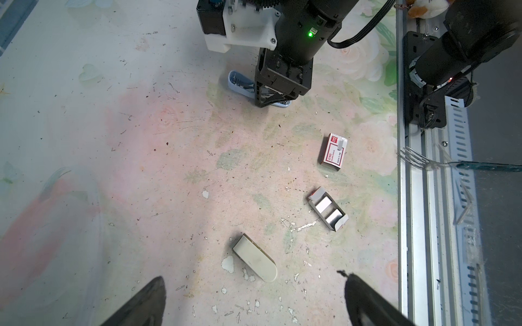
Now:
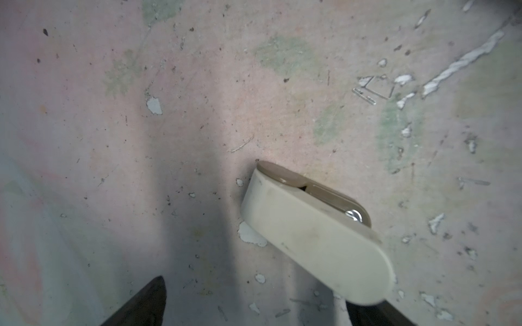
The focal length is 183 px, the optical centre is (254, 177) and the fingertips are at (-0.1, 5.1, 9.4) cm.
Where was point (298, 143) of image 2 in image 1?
[258, 231]
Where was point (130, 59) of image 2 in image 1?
[203, 173]
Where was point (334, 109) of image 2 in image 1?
[272, 224]
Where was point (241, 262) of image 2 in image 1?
[217, 279]
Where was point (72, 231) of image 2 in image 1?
[111, 235]
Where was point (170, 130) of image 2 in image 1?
[208, 206]
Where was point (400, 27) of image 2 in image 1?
[294, 209]
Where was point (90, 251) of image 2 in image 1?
[117, 252]
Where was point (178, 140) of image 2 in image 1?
[210, 211]
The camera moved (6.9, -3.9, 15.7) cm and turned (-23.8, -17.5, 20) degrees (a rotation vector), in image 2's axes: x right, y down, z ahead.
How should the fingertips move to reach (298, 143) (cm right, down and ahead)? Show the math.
Match in image 1: (258, 231)
Lens distortion: small, but non-square pixels can throw off triangulation
Depth by eye ≈ 10.1 cm
Right of the camera = (x − centre x) × depth ÷ focal length = (298 − 254) × 10.1 ÷ 183 = 2.4 cm
Down from the camera = (y − centre y) × depth ÷ focal length = (143 − 177) × 10.1 ÷ 183 = -1.9 cm
From the fingertips = (right, down, depth) − fingertips = (2.4, -1.9, 10.1) − (-0.1, 5.1, 9.4) = (2.5, -7.0, 0.7) cm
Would the fingertips close on that exact spot? no
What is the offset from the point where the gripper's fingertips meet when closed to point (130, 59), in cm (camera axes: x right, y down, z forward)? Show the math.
Match in image 1: (203, 173)
Lens distortion: small
With the camera's turn undone = (203, 173) rotated by (23.8, 17.5, -20) degrees = (246, 104)
Shift in x = 246 − 130 = 116 px
Pixels from centre = 246 − 254 = -8 px
Depth = (focal length × move right − pixels from centre × move ahead) ÷ shift = (183 × 6.9 − (-8) × 15.7) ÷ 116 = (1262.7 − (-125.6)) ÷ 116 = 1388.3 ÷ 116 = 12.0 cm
Right of the camera ≈ -8.1 cm
Down from the camera ≈ -7.3 cm
From the fingertips = (right, down, depth) − fingertips = (-8.1, -7.3, 12.0) − (-0.1, 5.1, 9.4) = (-8.0, -12.4, 2.6) cm
Would the fingertips close on that exact spot? no
